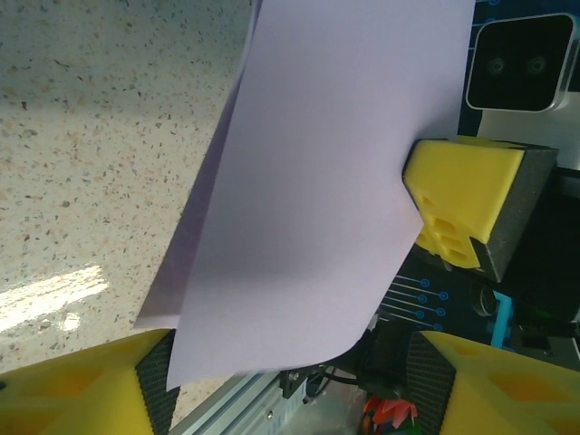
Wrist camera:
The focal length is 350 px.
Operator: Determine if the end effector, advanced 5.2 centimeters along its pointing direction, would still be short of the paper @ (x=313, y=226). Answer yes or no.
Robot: No
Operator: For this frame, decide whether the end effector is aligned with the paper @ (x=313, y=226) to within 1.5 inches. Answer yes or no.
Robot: Yes
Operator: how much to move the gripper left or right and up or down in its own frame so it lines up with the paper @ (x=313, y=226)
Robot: 0.5 centimeters right / 2.2 centimeters up
